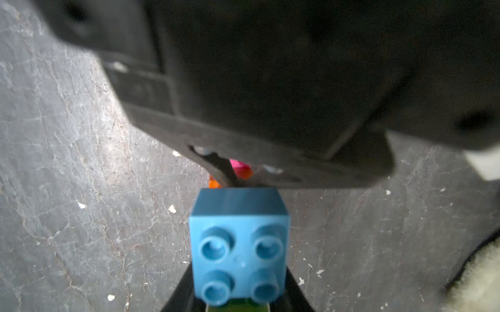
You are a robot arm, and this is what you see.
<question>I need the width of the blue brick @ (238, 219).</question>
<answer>3.3 cm</answer>
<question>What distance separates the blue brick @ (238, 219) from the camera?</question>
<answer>I'd estimate 5.9 cm.</answer>
